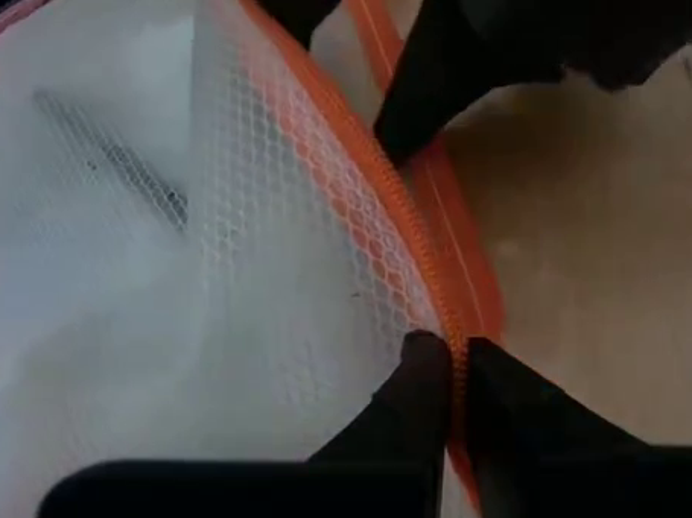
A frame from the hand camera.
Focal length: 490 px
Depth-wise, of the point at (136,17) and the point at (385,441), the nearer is the point at (385,441).
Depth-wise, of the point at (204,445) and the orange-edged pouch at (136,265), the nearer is the point at (204,445).
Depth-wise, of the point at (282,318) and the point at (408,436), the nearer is the point at (408,436).
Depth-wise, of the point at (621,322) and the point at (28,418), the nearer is the point at (621,322).
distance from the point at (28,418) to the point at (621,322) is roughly 0.228 m
